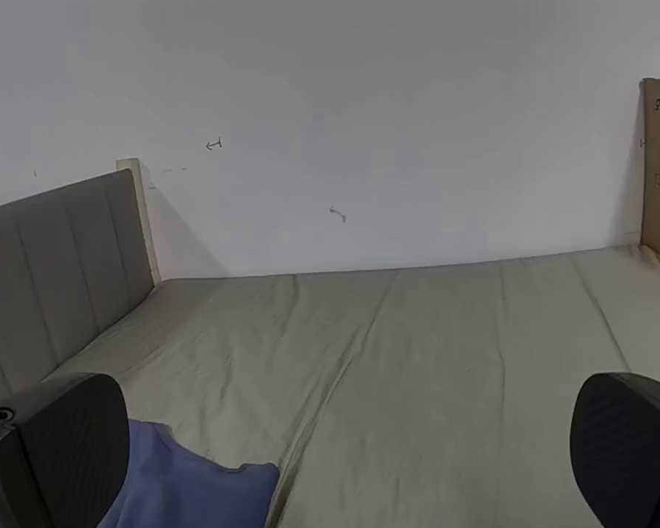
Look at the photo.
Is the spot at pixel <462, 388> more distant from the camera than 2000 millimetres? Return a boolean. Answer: false
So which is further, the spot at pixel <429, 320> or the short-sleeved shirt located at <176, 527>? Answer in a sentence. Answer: It would be the spot at pixel <429, 320>.
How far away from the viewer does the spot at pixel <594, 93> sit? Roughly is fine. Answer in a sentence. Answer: I'd estimate 931 millimetres.
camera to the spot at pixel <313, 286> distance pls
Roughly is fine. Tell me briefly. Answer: Maybe 1090 millimetres.
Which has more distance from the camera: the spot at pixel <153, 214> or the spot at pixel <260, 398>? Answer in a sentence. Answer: The spot at pixel <153, 214>, it's more distant.
